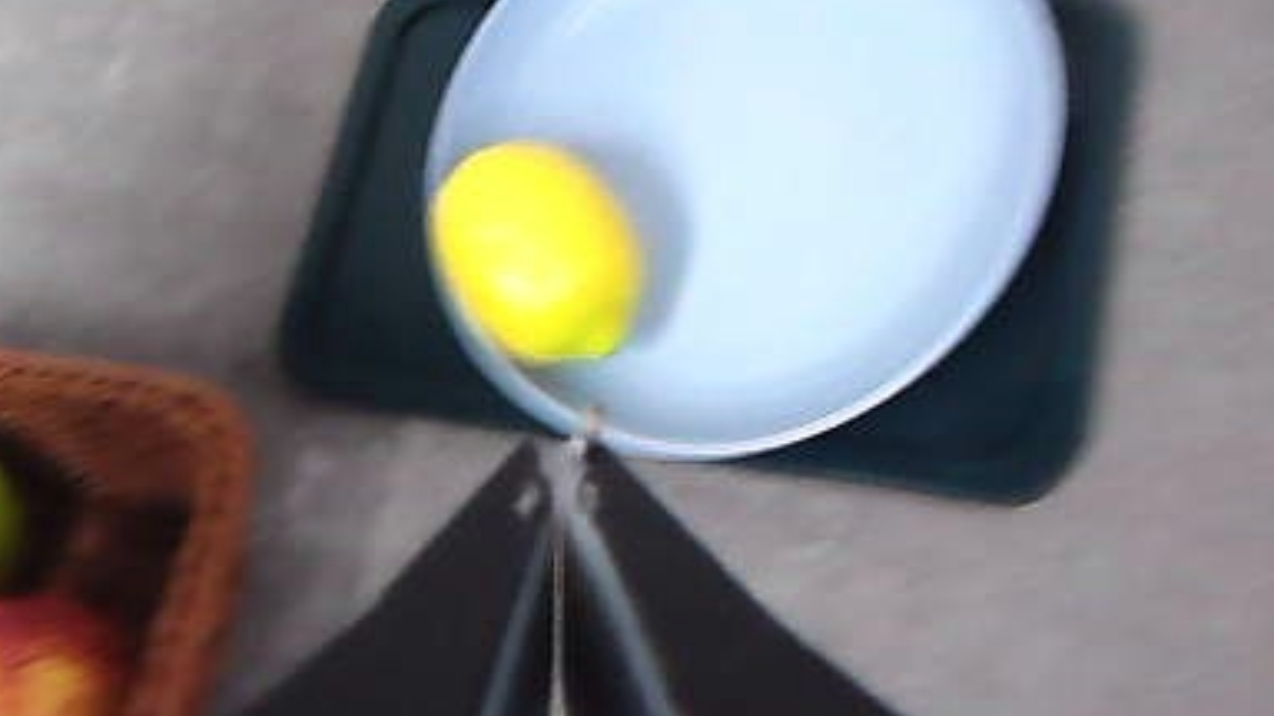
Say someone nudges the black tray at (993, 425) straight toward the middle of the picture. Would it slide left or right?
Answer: left
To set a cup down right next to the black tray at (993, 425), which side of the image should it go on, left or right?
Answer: right
